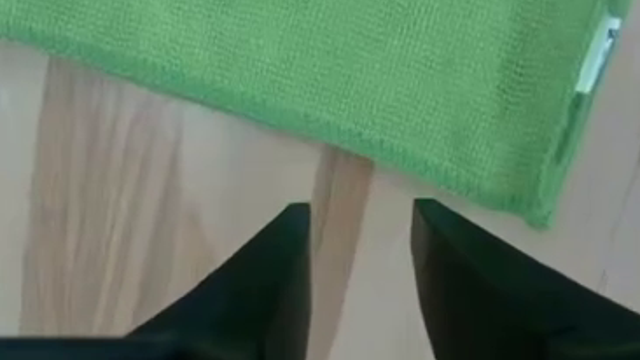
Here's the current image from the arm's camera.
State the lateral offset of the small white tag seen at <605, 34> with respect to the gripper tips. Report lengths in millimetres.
Something like 75 mm to the right.
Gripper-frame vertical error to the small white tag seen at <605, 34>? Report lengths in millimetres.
Move 26 mm up.
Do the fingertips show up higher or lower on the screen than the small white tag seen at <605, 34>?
In the picture, the fingertips appear lower than the small white tag seen at <605, 34>.
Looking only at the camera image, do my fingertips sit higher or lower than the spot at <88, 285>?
The fingertips are higher in the camera image.
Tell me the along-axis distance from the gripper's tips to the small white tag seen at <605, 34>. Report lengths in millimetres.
64 mm.
